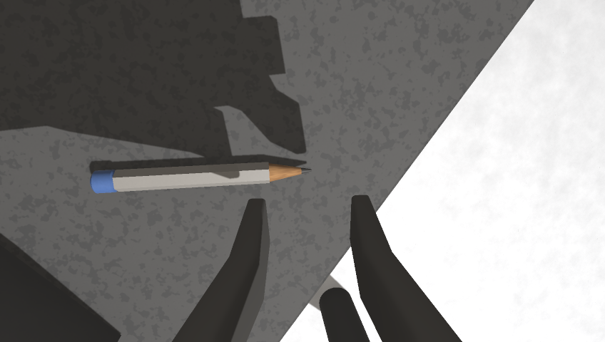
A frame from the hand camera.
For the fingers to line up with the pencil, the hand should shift 4.7 centimeters to the left.
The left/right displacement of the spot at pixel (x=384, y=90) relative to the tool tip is 3.3 centimeters to the right.
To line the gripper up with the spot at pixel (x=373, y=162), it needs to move 3.0 centimeters to the right.
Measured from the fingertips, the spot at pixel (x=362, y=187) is 5.2 centimeters away.
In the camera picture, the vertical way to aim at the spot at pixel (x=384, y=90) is up.
